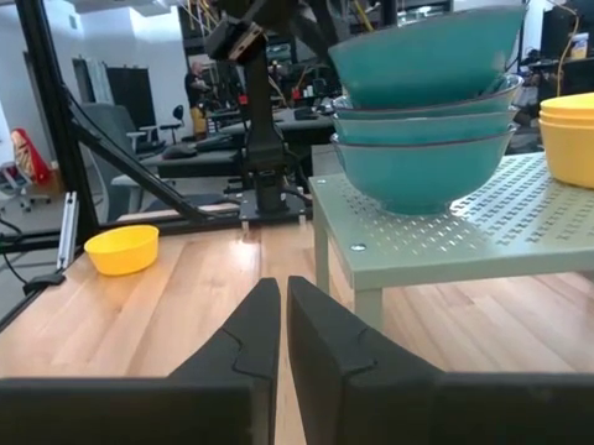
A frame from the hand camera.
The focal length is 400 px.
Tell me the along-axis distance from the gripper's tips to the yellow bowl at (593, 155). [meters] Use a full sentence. The approach-axis offset between the TCP and the yellow bowl at (593, 155) is 0.174m.
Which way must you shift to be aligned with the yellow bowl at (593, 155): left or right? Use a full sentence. Relative to the gripper, the yellow bowl at (593, 155) is on the right.
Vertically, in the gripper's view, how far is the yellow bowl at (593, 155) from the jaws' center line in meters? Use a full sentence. In the wrist view, the vertical jog that puts the tool tip in line with the yellow bowl at (593, 155) is 0.005m up.
